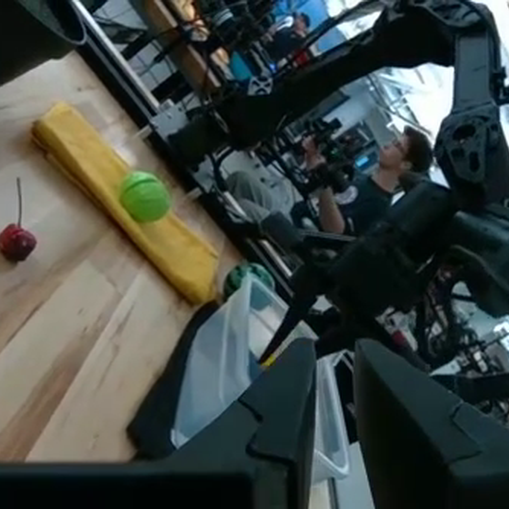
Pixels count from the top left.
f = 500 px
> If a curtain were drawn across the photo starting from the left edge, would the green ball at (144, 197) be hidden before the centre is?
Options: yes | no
yes
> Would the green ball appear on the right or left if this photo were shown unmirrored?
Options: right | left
left
